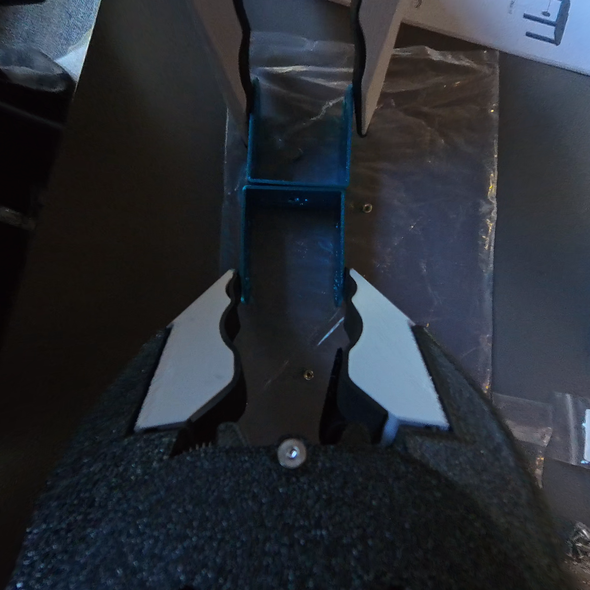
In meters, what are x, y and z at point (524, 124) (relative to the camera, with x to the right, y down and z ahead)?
(0.151, -0.112, 0.163)

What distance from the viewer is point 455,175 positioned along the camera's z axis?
0.531 feet

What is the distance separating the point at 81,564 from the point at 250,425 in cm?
12.5

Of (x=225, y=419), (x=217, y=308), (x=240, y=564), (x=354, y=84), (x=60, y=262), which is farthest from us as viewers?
(x=60, y=262)

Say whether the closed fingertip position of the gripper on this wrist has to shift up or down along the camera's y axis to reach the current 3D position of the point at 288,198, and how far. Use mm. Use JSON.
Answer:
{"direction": "up", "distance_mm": 42}

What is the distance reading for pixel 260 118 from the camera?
161 millimetres

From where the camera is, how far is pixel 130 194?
159mm

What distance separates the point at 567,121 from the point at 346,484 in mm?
255

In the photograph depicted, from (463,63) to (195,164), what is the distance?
0.188 m

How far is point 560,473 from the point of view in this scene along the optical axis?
0.157 metres

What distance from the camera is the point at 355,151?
0.530 feet

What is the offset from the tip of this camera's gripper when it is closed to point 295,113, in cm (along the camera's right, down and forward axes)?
(0.1, -10.3, 0.9)

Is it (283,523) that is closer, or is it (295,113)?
(283,523)

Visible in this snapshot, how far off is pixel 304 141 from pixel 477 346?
17.3cm

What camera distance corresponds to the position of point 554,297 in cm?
16.1

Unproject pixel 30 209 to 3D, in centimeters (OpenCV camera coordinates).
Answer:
(-17.3, -5.6, 16.2)

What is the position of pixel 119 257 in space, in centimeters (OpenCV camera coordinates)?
(-11.2, -2.4, 15.8)

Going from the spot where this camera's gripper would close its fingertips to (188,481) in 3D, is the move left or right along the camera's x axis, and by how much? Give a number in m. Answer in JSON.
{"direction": "left", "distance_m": 0.019}

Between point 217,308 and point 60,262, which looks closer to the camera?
point 217,308

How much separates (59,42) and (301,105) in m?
1.400

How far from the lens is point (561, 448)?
0.516 ft

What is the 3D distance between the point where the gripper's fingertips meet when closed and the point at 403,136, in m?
0.114

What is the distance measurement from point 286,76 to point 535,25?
0.169 metres

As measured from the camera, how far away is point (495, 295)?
160mm

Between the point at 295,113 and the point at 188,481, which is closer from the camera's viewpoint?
the point at 188,481

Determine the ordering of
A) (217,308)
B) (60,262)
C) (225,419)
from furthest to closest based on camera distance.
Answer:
(60,262)
(217,308)
(225,419)

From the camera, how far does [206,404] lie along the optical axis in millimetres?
65
